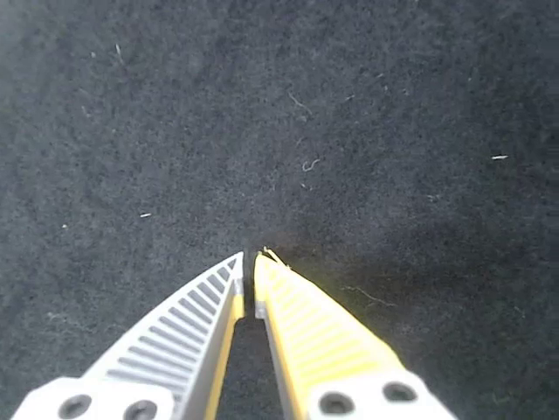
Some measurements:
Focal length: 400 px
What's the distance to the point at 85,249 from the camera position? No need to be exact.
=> 13 centimeters
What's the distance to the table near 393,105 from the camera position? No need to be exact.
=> 12 centimeters
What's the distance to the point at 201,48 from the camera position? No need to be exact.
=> 12 centimeters
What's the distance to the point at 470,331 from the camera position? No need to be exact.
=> 13 centimeters
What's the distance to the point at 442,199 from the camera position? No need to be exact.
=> 13 centimeters
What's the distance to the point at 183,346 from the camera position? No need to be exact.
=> 9 centimeters
